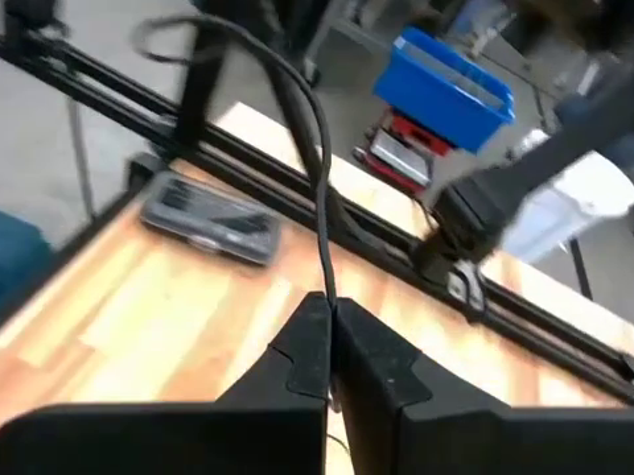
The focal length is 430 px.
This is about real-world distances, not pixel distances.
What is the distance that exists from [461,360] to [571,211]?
50.40 inches

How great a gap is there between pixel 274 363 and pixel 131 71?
6.816 feet

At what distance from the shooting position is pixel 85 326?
0.365 m

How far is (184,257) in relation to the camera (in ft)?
1.486

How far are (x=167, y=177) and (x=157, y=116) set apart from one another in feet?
0.451

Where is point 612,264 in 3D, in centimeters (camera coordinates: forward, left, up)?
(259.7, -173.2, -16.0)

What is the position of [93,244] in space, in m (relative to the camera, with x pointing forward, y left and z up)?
(0.417, 0.227, -0.007)

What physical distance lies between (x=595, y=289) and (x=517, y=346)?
6.969 feet

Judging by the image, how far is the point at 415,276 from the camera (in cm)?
57.0

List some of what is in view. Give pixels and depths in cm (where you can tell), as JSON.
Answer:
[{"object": "flat grey case", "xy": [206, 218], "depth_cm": 47.0}, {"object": "cord", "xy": [324, 242]}]

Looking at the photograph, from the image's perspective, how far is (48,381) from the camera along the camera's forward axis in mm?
326

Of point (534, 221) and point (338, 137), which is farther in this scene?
point (338, 137)

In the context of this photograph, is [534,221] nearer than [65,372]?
No

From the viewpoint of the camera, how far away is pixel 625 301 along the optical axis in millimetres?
2384

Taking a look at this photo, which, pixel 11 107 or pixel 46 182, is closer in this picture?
pixel 46 182

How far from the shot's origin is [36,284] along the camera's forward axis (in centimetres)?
36.9

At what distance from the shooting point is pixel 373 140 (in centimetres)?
214.1

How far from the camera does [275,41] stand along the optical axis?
42.9 centimetres
